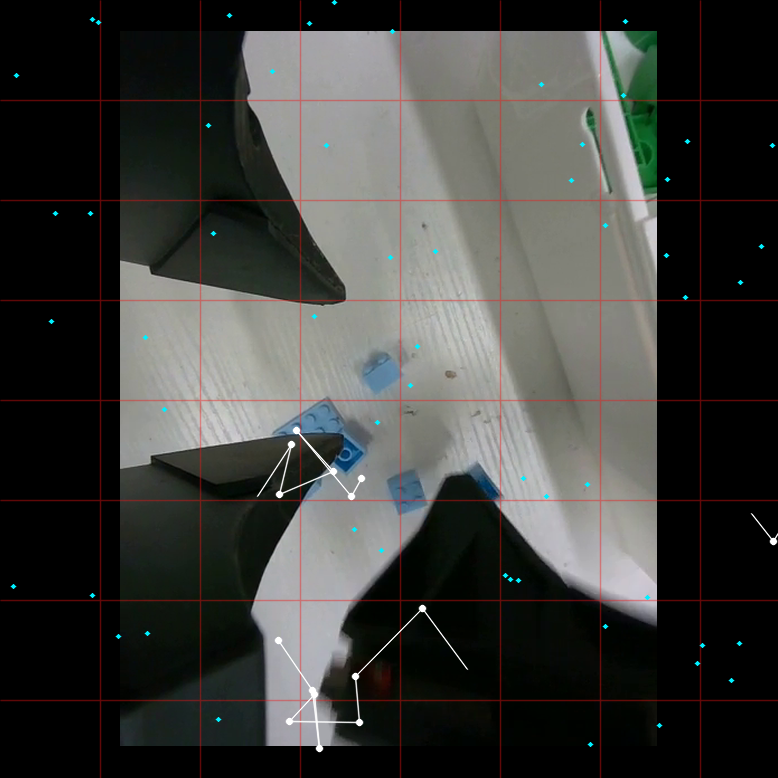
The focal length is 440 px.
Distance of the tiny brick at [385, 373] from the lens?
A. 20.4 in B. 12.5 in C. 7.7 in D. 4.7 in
C.
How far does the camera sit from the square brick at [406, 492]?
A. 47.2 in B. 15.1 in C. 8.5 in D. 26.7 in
C.
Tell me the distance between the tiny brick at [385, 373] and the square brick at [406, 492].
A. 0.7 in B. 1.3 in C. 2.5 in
C.
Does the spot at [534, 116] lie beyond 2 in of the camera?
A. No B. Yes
B.
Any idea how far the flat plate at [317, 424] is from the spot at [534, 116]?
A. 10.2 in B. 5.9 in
B.
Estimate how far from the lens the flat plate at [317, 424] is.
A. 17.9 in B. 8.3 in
B.
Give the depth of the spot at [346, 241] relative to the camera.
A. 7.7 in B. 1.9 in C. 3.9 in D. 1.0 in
A.
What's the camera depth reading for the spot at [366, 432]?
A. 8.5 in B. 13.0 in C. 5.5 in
A.
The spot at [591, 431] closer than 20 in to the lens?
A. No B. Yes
B.
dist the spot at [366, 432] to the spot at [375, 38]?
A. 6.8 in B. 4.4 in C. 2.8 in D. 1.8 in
A.
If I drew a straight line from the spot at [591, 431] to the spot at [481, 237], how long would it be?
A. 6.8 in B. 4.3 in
B.
